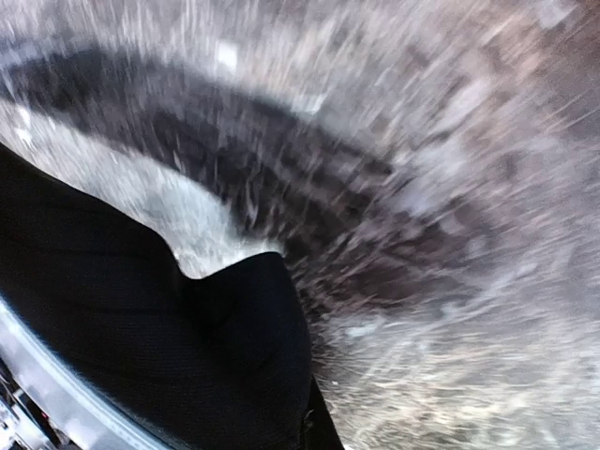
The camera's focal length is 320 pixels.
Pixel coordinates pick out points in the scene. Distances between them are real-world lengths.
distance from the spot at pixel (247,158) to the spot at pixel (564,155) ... 9.4 centimeters
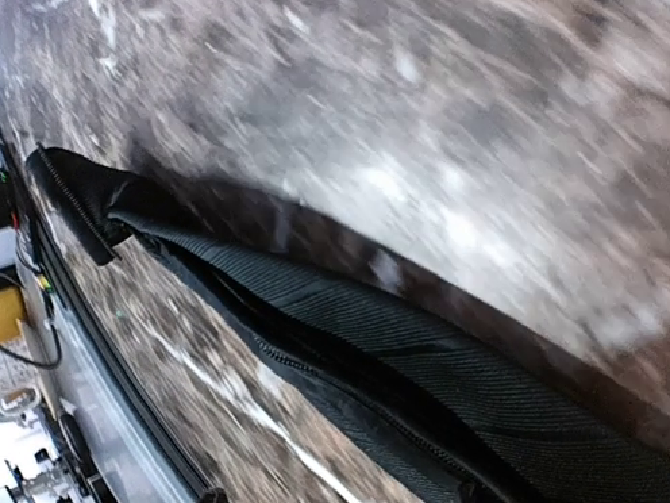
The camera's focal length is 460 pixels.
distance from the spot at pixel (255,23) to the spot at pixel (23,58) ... 34.1 centimeters
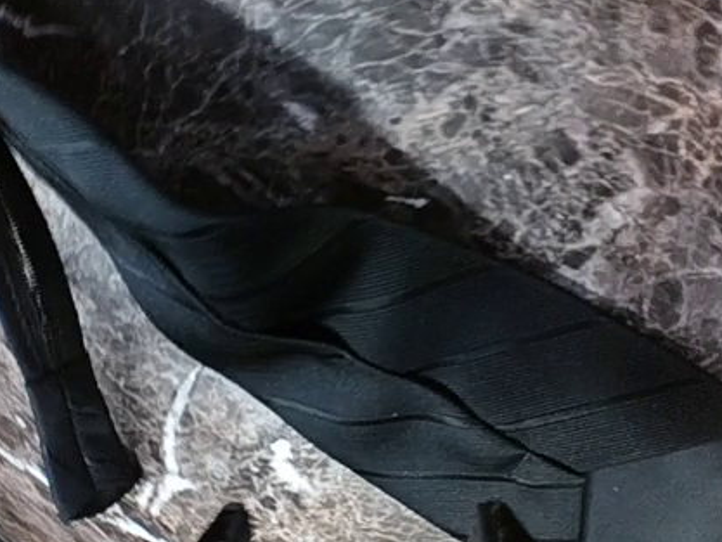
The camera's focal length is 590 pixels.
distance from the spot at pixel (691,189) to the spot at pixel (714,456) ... 6.4 centimeters
